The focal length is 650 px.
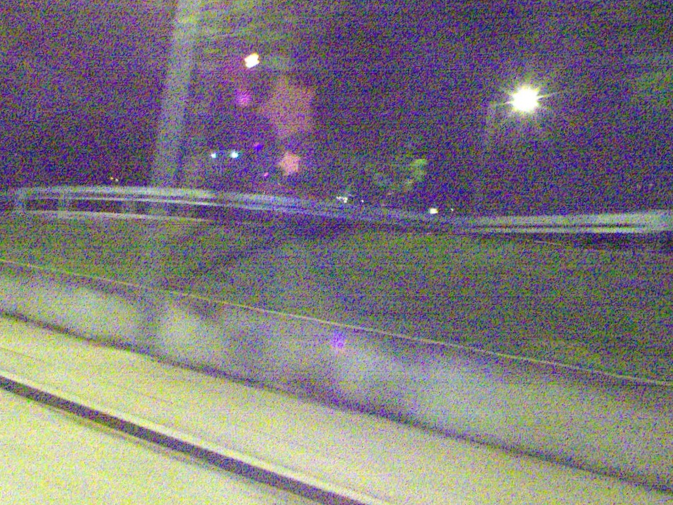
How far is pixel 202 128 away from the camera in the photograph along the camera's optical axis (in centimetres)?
1177

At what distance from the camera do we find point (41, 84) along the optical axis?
2006 inches

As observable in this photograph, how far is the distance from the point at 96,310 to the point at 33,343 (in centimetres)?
114

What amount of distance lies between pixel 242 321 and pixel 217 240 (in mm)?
3793

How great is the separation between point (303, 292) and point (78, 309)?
383 centimetres

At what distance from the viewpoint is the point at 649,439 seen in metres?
6.07

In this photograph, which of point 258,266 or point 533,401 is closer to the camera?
point 533,401

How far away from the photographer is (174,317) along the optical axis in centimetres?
889

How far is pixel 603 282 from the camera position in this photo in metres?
8.79

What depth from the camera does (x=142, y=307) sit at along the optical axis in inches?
359

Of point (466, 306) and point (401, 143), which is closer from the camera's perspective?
point (466, 306)

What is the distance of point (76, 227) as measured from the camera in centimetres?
1303

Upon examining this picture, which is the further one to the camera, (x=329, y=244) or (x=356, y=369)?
(x=329, y=244)

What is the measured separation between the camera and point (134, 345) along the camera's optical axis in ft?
30.4

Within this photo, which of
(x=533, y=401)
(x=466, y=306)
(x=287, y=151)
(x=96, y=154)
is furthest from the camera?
(x=287, y=151)

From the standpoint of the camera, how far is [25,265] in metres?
10.9

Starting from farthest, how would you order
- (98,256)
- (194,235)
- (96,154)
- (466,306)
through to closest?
(96,154) → (194,235) → (98,256) → (466,306)

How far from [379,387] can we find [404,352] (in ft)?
1.58

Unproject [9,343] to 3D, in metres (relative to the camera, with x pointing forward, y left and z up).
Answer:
(8.57, 4.51, -1.21)

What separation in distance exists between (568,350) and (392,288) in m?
2.79

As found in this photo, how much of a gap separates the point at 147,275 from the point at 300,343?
3464 mm

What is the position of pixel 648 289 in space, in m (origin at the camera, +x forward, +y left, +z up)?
(8.30, -3.82, -0.44)

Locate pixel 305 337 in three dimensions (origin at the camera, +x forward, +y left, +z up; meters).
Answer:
(7.84, 0.40, -0.99)
